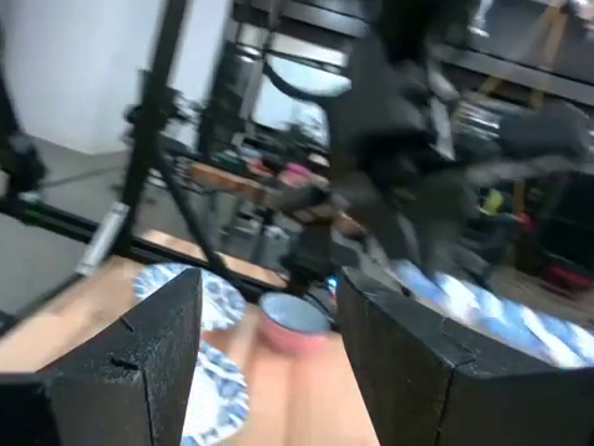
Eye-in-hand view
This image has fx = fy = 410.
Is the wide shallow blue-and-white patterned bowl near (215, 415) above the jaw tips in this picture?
No.
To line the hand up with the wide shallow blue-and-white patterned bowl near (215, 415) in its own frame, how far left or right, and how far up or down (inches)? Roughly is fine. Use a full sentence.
Aligning the claw with the wide shallow blue-and-white patterned bowl near (215, 415) in the end effector's frame takes 2 inches left and 13 inches down.
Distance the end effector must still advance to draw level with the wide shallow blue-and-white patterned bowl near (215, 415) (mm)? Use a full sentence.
The forward offset of the wide shallow blue-and-white patterned bowl near (215, 415) from the gripper's fingertips along the tool axis is 280 millimetres.
